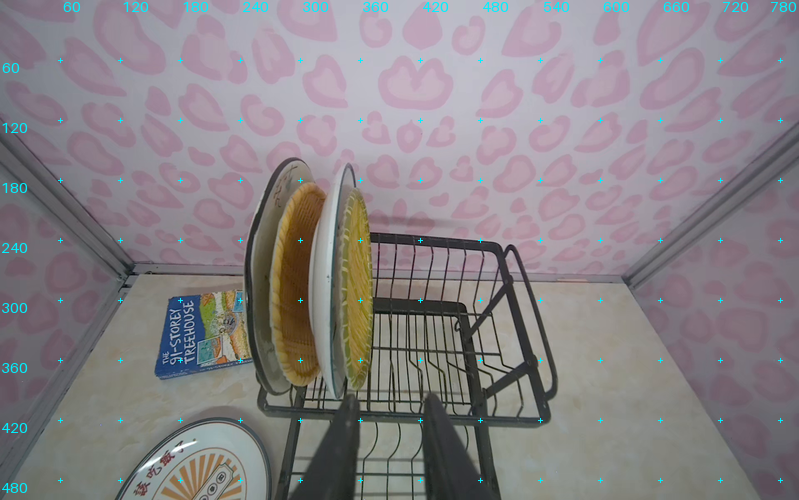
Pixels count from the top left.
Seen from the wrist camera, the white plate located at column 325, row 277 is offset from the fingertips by 3.8 centimeters to the left.
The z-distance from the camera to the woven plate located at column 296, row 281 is 22.4 centimeters.
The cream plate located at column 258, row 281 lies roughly 12.8 centimeters from the fingertips.
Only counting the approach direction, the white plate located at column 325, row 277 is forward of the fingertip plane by 8.9 centimeters.
